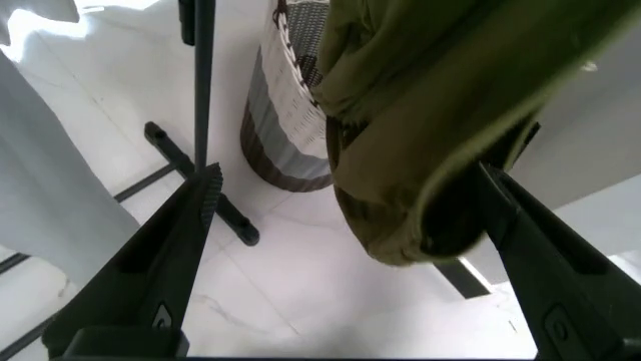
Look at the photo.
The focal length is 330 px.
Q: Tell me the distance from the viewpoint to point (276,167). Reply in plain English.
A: About 29.7 inches.
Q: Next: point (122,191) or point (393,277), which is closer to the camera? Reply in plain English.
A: I'd say point (122,191).
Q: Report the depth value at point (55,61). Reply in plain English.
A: Approximately 33.6 inches.
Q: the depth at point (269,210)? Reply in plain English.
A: Estimated at 33.7 inches.
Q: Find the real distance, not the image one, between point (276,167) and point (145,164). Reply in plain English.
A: Estimated: 13.2 inches.
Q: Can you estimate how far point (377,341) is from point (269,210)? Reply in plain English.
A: Roughly 16.5 inches.
